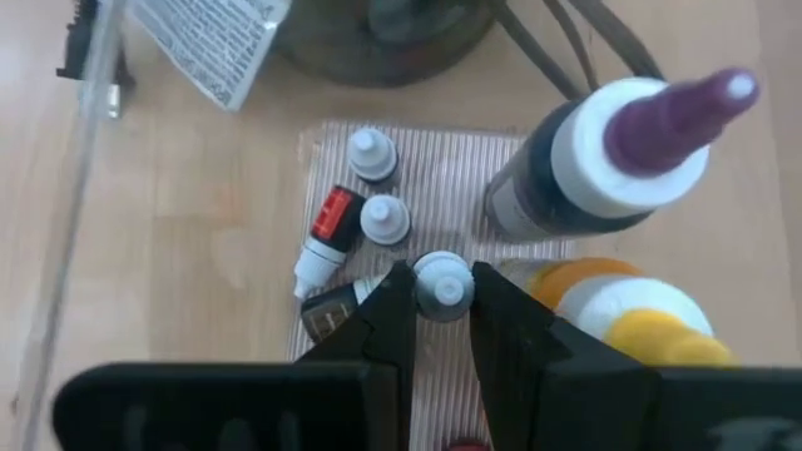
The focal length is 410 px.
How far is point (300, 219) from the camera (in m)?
0.186
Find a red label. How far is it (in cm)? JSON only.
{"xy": [323, 232], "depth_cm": 16.2}
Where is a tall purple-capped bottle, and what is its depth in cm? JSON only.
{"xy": [628, 138], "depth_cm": 7.7}
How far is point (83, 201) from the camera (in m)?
0.194
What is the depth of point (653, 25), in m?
0.184
